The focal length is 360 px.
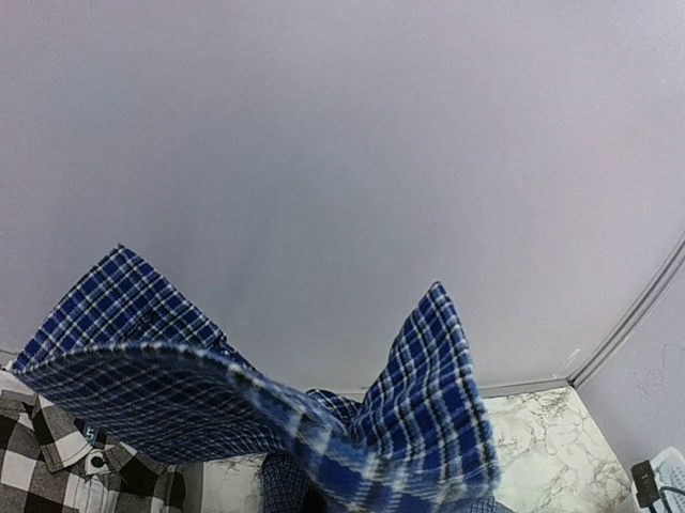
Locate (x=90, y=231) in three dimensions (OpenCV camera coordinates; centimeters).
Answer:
(-24.9, -3.1, 28.6)

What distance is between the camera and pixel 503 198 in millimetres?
368

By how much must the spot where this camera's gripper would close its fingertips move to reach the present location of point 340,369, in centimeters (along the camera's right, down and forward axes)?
(-1.2, 9.1, 38.6)

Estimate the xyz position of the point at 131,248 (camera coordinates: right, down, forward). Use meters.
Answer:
(-0.211, -0.015, 0.307)

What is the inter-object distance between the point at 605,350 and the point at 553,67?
673 mm

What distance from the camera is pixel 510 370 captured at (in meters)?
0.605

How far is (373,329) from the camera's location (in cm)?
44.4

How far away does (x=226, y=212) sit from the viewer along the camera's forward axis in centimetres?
31.1

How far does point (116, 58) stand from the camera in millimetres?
209

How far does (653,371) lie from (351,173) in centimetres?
76.4

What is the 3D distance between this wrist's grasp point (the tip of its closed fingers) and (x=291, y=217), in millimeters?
261

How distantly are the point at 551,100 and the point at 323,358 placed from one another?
408 mm

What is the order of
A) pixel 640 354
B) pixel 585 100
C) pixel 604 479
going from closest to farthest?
1. pixel 585 100
2. pixel 604 479
3. pixel 640 354

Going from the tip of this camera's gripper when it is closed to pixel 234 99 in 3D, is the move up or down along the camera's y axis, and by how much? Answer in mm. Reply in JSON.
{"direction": "up", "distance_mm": 183}

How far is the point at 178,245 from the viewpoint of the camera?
0.319 meters

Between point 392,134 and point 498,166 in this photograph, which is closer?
point 392,134

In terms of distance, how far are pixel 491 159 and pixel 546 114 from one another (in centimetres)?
8.1

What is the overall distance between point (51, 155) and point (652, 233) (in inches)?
32.96

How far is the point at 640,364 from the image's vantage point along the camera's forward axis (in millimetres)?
595

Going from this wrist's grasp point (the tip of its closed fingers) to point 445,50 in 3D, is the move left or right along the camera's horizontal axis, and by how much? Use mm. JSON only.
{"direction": "right", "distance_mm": 81}

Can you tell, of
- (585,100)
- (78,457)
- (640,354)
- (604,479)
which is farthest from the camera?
(640,354)

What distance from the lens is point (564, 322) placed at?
559 millimetres

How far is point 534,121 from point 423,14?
0.528ft

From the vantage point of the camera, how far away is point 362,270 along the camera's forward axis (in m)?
0.384

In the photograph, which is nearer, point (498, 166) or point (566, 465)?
point (498, 166)

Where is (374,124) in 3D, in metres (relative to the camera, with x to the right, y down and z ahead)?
(0.021, -0.119, 0.293)

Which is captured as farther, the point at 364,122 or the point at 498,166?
the point at 498,166
